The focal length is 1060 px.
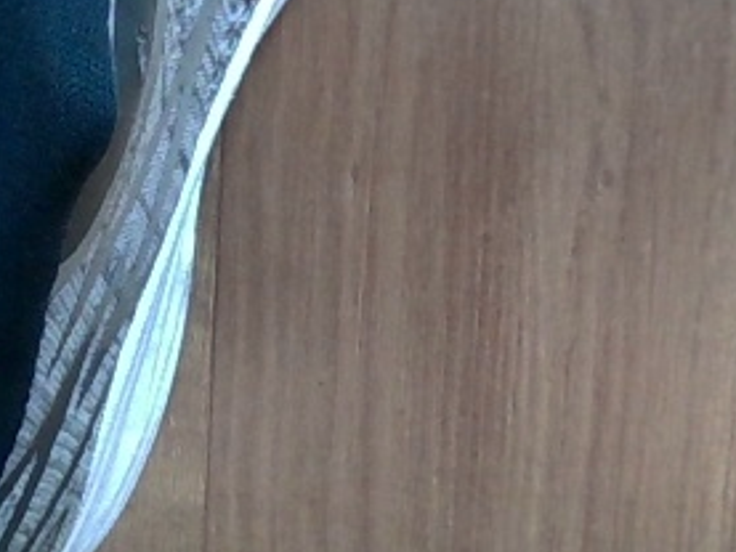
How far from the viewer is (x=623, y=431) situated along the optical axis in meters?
0.217

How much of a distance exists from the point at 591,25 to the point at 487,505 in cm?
9.7

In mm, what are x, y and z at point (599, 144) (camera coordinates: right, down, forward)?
(44, -25, 207)

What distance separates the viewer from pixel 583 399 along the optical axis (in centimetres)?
21.5

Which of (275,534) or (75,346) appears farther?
(275,534)

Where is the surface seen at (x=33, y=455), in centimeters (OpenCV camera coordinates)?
(-3.9, 2.1, 12.1)

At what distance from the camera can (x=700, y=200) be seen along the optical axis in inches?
8.29

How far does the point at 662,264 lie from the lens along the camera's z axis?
0.212m

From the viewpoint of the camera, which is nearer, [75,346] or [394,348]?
[75,346]

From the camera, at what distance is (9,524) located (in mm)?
123

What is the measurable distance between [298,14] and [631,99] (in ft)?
0.216

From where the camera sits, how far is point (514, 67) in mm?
204

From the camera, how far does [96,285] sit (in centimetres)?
11.6

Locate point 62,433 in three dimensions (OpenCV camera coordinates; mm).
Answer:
(-36, 19, 123)

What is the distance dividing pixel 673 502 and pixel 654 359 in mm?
31

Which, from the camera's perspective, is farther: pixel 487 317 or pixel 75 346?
pixel 487 317

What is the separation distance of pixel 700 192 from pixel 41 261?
0.147 m

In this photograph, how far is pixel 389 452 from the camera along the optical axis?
21.4 centimetres

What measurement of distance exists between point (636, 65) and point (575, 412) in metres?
0.069

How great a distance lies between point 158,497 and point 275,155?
73 mm

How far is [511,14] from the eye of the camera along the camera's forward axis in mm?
202
